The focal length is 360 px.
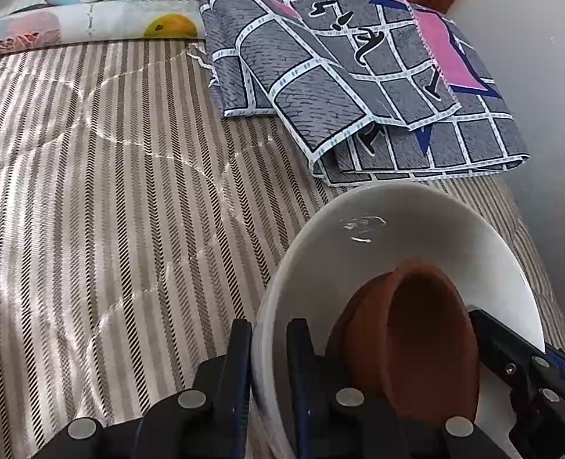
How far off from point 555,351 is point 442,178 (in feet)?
0.558

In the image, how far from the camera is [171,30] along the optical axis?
0.221 meters

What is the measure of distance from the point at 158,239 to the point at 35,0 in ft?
0.960

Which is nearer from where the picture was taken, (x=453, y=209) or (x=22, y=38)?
(x=453, y=209)

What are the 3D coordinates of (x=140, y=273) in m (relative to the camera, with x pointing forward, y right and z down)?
(0.147, -0.062, 0.019)

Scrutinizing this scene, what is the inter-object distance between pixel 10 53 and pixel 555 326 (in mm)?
485

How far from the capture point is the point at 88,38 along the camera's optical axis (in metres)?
0.201

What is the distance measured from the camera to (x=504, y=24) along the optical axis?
13.84 inches

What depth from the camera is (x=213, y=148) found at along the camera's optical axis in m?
0.195

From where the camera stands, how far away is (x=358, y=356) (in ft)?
0.311

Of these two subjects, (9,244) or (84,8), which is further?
(84,8)

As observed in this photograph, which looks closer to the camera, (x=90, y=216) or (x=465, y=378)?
(x=465, y=378)

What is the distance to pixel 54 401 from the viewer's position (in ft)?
0.353

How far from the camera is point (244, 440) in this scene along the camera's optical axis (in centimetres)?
7.0

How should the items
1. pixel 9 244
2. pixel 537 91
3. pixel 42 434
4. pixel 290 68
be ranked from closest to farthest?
pixel 42 434 → pixel 9 244 → pixel 290 68 → pixel 537 91

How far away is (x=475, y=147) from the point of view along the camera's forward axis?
0.843 feet

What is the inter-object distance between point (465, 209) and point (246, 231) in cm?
10.3

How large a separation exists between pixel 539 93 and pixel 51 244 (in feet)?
1.647

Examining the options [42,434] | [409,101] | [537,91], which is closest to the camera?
[42,434]

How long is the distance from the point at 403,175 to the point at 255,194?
0.111 m

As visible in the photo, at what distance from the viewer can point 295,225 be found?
0.187 metres

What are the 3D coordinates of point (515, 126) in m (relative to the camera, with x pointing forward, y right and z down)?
(0.265, 0.213, -0.095)

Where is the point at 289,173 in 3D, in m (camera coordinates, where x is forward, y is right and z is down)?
(0.204, 0.004, -0.032)
